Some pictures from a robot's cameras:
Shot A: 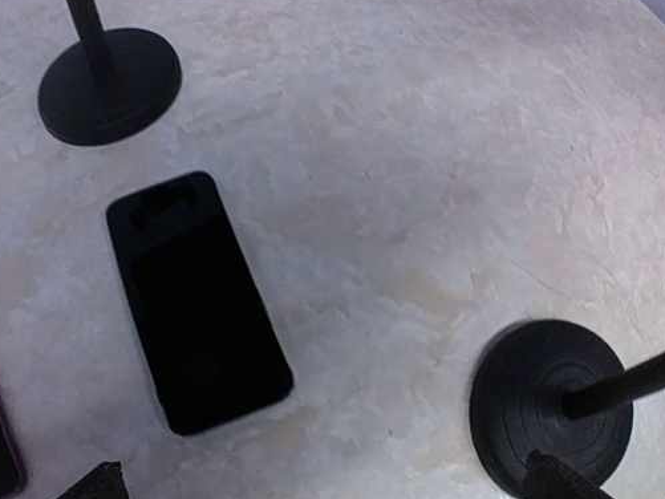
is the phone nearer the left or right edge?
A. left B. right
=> A.
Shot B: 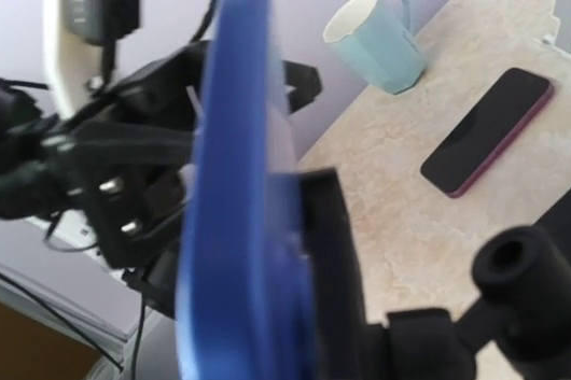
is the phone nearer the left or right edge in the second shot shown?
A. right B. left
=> A.
